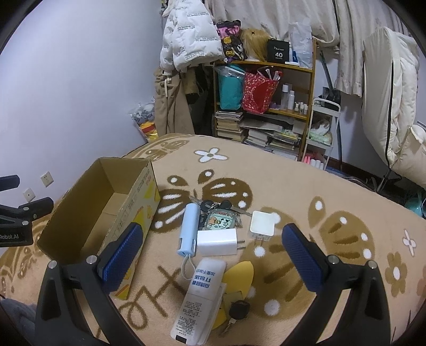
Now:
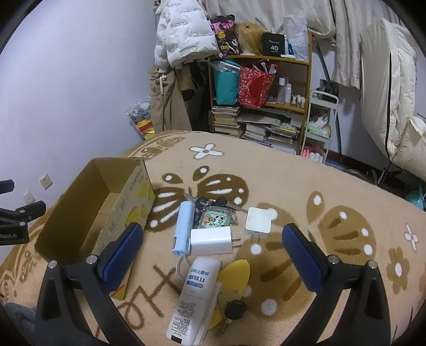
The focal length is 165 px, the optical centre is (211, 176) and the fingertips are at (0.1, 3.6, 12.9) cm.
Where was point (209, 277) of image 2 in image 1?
[215, 278]
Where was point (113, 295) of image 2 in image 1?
[117, 295]
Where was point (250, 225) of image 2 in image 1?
[254, 228]
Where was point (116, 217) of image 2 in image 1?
[124, 217]
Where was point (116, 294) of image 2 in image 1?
[120, 294]
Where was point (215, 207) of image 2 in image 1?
[220, 209]
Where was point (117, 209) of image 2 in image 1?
[124, 209]
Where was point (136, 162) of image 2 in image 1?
[143, 163]
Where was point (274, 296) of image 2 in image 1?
[277, 297]
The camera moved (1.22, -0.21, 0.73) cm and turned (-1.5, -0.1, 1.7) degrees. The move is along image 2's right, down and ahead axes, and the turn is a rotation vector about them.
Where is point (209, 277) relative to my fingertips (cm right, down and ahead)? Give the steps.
Same point in image 1: (215, 278)
Lens distortion: too large to triangulate
Depth by eye ≈ 18.9 cm
Right of the camera ≈ -0.3 cm
Down from the camera ≈ 13.4 cm
From the fingertips = (right, down, depth) − fingertips = (-0.3, 13.4, 18.9) − (0.1, 3.6, 12.9) = (-0.4, 9.8, 6.0) cm
Is that point where the fingertips would close? no
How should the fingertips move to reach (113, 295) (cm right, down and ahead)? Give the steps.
Same point in image 1: (117, 295)
Lens distortion: too large to triangulate
Depth by eye ≈ 16.9 cm
Right of the camera ≈ -15.2 cm
Down from the camera ≈ 18.4 cm
From the fingertips = (right, down, depth) − fingertips = (-15.2, 18.4, 16.9) − (0.1, 3.6, 12.9) = (-15.3, 14.8, 4.0) cm
Is that point where the fingertips would close? no
